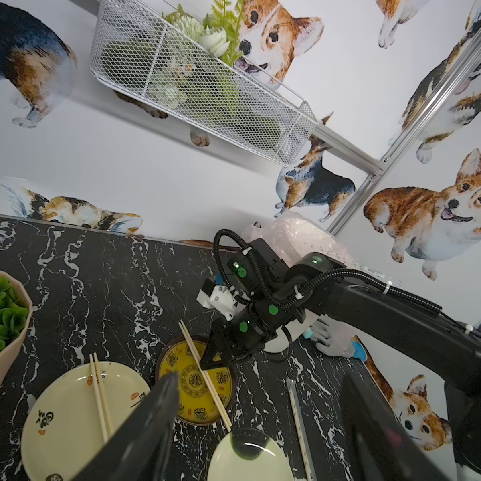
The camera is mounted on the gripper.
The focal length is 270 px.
Q1. How do I reposition the tool tip sideways and up or down so it's aimed at the cream plate seen at x=63, y=428?
A1. 9.7 in to the left, 10.4 in down.

Q2. What's the hand-relative offset to the yellow plate seen at x=199, y=411?
A2. 4.0 in to the left, 13.6 in down, 8.0 in forward.

Q3. What's the approach-axis offset to the cream plate seen at x=63, y=428 from the fingertips?
A3. 5.3 in.

